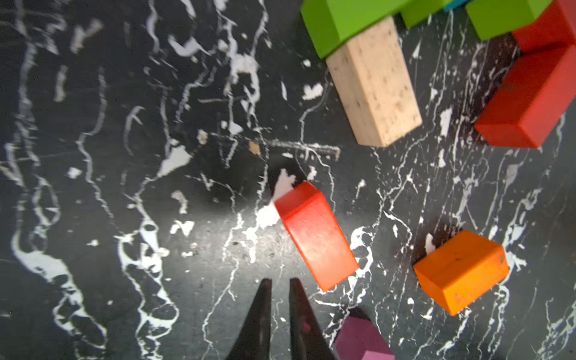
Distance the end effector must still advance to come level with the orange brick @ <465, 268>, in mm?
47 millimeters
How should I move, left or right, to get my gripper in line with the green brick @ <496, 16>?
Right
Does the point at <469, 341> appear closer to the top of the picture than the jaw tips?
No
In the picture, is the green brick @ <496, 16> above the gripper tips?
Yes
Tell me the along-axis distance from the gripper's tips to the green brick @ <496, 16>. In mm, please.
103 millimeters
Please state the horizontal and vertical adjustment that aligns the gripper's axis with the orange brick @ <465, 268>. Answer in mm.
142 millimeters right, 41 millimeters down
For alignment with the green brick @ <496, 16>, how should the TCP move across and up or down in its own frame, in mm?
144 millimeters right, 117 millimeters up
